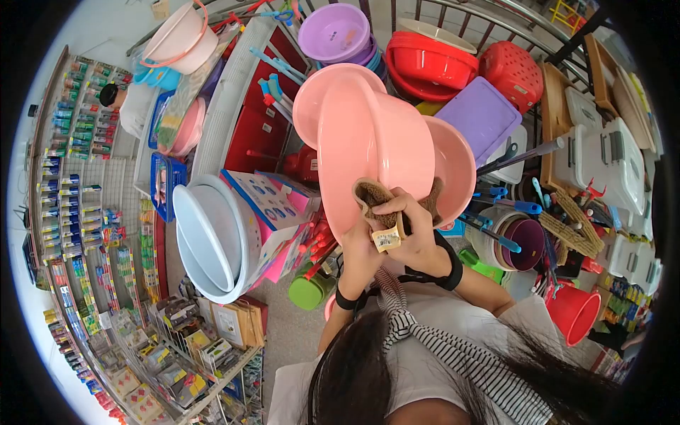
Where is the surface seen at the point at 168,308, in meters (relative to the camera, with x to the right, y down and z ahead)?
(-1.353, 0.785, 1.192)

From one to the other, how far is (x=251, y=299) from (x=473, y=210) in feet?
5.48

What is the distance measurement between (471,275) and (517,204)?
241 mm

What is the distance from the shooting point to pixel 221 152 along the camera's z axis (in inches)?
34.50

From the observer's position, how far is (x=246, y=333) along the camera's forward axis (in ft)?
4.42

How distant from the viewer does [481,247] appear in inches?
33.74

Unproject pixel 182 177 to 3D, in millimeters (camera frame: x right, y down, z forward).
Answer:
(-616, -126, 688)

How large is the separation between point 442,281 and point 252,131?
104.4 centimetres

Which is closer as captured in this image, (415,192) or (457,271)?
(457,271)

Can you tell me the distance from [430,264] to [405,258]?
38mm

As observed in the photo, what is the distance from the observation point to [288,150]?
1.50 meters

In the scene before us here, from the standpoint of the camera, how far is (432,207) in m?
0.34

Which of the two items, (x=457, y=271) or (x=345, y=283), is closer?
(x=457, y=271)

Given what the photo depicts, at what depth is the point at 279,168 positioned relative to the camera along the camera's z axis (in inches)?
55.39

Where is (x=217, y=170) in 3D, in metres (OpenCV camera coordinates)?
(-0.553, -0.181, 0.878)

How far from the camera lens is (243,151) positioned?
3.095 feet

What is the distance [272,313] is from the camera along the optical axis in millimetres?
1632

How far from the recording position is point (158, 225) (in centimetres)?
172.4

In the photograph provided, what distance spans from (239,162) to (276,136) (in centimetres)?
40.2

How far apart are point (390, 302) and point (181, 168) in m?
0.84
